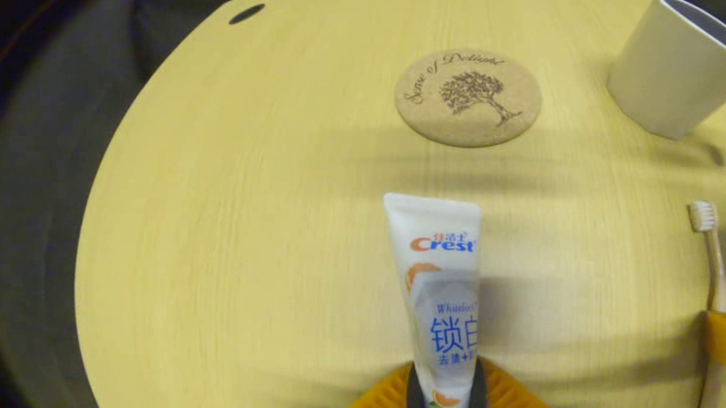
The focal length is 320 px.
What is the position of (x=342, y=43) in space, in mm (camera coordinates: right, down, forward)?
(-26, -149, 225)

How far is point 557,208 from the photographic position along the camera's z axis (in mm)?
138

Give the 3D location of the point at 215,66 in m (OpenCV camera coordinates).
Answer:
(-0.161, -0.161, 0.266)

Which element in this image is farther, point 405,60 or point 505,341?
point 405,60

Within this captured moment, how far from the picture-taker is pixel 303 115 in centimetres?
20.3

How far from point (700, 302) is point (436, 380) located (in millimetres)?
172

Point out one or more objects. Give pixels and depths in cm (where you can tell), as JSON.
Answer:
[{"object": "white toothpaste tube", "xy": [438, 277], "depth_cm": 9.4}, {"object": "round cork coaster", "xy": [467, 97]}, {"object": "toothbrush", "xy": [710, 266], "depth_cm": 9.5}, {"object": "light wooden desktop", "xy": [261, 208], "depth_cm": 18.4}, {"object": "cup", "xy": [679, 67]}]

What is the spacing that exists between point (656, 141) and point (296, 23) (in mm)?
325

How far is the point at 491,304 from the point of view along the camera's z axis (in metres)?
0.131

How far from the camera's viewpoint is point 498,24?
0.202 metres

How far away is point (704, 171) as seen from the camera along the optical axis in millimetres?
116

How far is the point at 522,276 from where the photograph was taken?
0.432ft

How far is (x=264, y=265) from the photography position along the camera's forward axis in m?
0.170

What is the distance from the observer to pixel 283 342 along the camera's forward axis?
0.501ft

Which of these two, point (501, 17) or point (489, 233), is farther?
point (501, 17)

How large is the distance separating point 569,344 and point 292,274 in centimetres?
15.1

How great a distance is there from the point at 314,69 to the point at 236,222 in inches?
5.40

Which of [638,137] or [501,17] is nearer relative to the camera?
[638,137]
